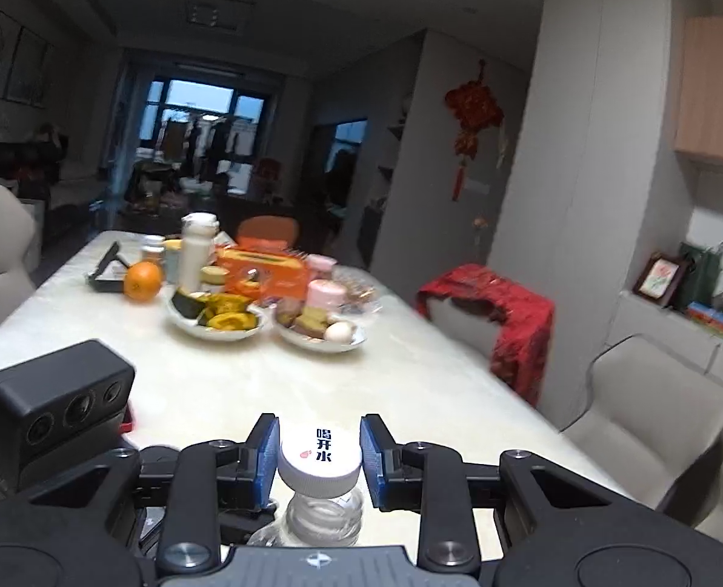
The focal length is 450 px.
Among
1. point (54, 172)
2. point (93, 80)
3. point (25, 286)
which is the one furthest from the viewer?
point (93, 80)

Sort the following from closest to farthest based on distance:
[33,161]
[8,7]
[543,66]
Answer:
[543,66]
[8,7]
[33,161]

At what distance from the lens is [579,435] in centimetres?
113.5

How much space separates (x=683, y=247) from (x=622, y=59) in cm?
72.1

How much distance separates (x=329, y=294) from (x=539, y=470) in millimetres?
855

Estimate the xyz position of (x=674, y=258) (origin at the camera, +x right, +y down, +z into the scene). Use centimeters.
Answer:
(106.9, -13.1, 126.6)

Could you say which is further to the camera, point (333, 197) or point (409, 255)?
point (333, 197)

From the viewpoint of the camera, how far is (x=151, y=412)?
0.45 m

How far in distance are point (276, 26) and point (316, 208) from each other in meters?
1.93

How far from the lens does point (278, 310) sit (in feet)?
2.49

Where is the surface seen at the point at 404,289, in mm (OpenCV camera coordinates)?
(318, -28, 3336)

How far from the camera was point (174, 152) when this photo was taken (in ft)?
16.38

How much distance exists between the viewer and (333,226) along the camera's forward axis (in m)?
4.11

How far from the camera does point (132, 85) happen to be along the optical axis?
4.65 metres

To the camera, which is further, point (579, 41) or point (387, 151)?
point (387, 151)

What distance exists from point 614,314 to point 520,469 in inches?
58.83

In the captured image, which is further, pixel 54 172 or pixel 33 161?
pixel 54 172

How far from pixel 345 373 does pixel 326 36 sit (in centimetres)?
400.8

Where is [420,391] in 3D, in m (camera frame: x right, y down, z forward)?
(0.096, 0.155, 0.707)

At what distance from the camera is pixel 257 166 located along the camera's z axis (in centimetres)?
524.8

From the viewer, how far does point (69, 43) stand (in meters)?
3.88

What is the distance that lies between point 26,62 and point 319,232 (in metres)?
3.54

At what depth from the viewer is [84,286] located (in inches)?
29.00
